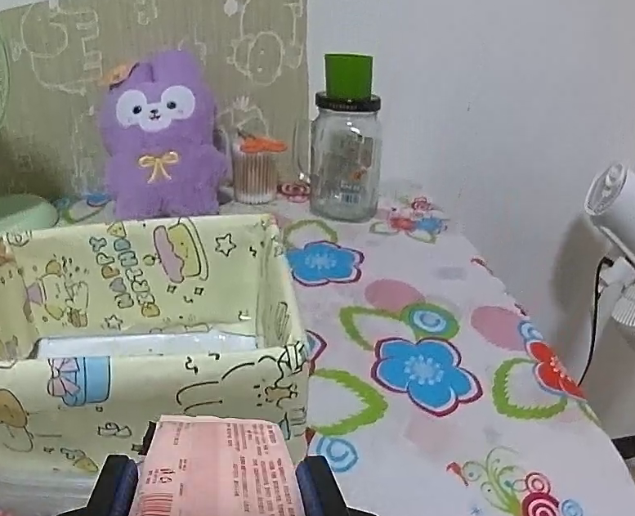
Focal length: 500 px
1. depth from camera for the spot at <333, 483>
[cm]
roughly 10.2 cm
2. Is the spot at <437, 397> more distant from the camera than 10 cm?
yes
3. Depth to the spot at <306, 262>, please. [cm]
roughly 48.2 cm
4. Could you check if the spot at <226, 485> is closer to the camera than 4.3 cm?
no
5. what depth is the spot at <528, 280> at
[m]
roughly 0.819 m
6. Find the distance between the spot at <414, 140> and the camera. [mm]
roughly 688 mm
